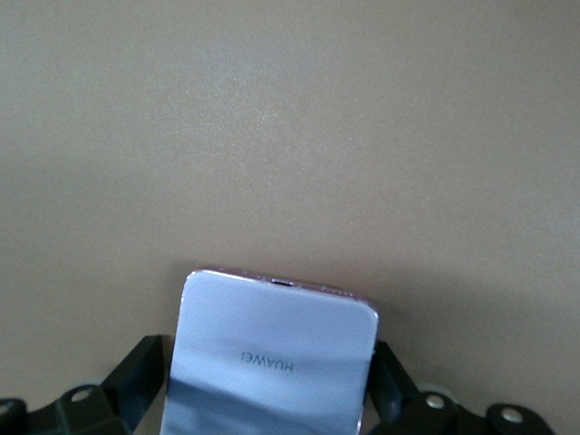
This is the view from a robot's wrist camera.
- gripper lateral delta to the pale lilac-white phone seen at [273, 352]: right: 4 mm
